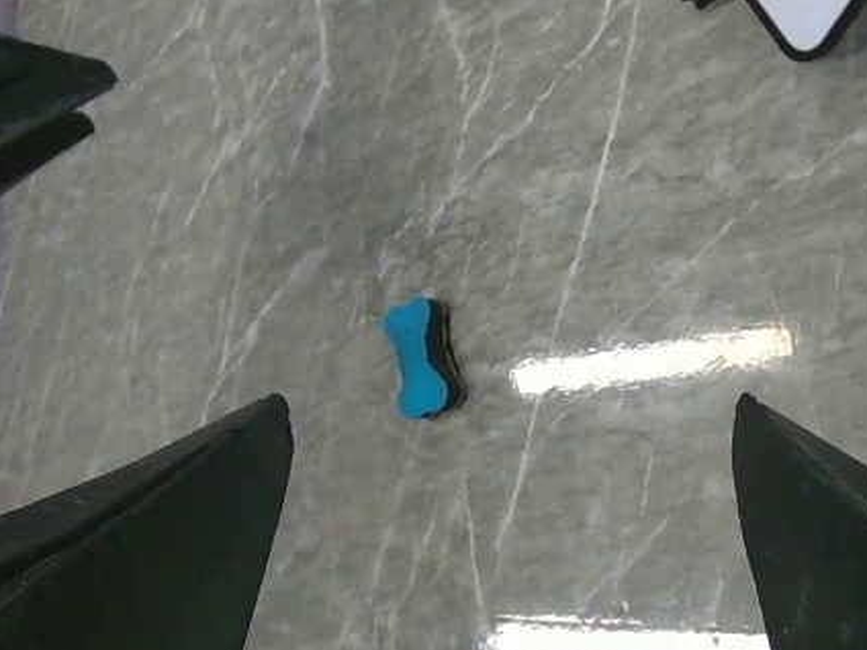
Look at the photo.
**Question:** How far does the hand need to go straight ahead to be even with the blue eraser?
A. 2250 mm B. 489 mm C. 228 mm D. 1049 mm
**Answer:** C

**Question:** Tell me the sideways offset of the blue eraser relative to the end effector.
A. 68 mm left B. 68 mm right
**Answer:** A

